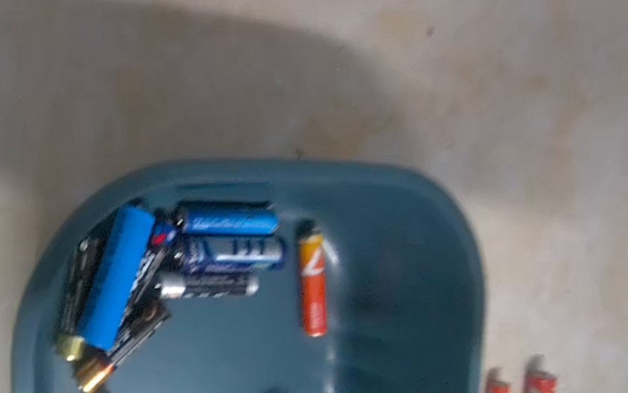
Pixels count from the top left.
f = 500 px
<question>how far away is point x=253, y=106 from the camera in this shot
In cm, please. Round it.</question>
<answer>21</answer>
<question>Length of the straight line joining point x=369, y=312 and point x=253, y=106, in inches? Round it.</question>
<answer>4</answer>
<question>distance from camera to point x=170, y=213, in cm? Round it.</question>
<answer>18</answer>
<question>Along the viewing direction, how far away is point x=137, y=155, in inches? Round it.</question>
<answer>7</answer>
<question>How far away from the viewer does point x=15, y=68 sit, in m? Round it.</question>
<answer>0.16</answer>
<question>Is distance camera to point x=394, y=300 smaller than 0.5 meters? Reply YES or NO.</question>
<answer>YES.</answer>
